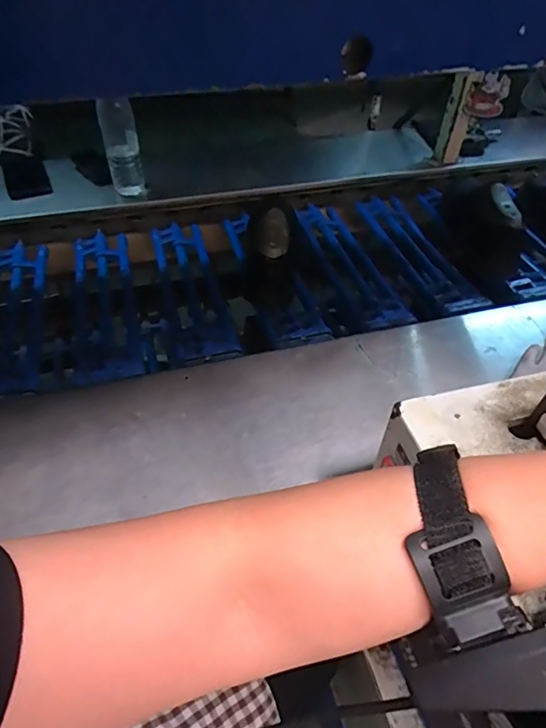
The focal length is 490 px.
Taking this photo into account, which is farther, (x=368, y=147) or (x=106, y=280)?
(x=368, y=147)

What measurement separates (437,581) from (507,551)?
0.107ft

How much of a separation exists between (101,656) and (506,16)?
1.797 feet

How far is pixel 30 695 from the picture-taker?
0.546ft

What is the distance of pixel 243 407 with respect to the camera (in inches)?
23.39

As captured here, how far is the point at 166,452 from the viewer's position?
55.3cm

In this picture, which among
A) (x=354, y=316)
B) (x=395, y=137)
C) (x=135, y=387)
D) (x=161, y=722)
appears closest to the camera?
(x=161, y=722)

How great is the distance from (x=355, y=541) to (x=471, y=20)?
44.6 centimetres

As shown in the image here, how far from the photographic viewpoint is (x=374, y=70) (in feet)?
1.406

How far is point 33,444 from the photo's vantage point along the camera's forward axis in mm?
557

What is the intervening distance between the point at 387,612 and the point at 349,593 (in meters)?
0.019

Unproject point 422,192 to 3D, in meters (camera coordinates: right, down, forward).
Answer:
(0.334, -0.383, 1.086)

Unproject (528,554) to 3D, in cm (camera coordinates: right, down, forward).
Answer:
(10.9, 8.1, 20.6)

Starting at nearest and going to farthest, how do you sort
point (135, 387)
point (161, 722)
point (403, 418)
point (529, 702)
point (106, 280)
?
point (529, 702)
point (403, 418)
point (161, 722)
point (135, 387)
point (106, 280)

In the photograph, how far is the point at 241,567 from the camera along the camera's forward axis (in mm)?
221

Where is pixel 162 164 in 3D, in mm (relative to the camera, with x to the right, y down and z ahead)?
(-226, -407, 993)

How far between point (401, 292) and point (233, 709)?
90.9 cm

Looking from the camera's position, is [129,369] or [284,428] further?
[129,369]

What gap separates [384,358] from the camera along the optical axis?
0.656 metres

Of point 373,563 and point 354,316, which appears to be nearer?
point 373,563

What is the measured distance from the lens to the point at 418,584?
21.2cm

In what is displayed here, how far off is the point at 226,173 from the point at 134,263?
345 millimetres

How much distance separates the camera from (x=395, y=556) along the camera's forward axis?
0.213 metres
